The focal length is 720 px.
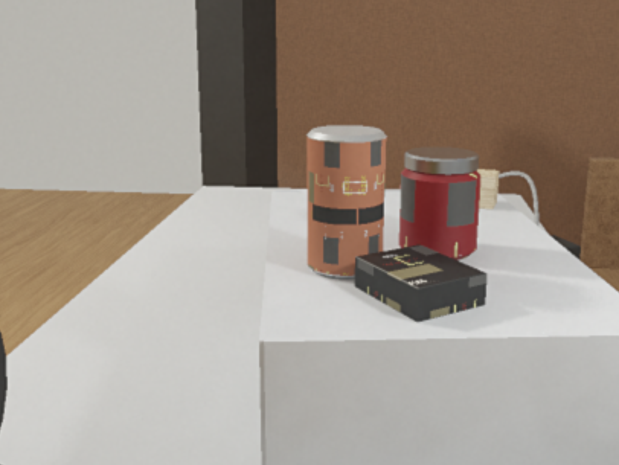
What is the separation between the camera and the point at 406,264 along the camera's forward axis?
0.56 m

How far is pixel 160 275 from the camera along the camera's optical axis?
44.32 inches

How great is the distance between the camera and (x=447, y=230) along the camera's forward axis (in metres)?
0.64

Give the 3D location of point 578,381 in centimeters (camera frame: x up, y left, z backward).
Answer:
(-10.6, -19.0, -51.0)

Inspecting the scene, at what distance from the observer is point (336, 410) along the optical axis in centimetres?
51.0

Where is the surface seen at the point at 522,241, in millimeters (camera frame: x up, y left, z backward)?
(-9, -211, -712)

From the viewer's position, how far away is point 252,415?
732mm

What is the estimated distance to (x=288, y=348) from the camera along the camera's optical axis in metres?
0.49

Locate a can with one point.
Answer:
(345, 197)

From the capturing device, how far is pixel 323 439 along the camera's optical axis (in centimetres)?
51.6

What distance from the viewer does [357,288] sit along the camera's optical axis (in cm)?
58.9
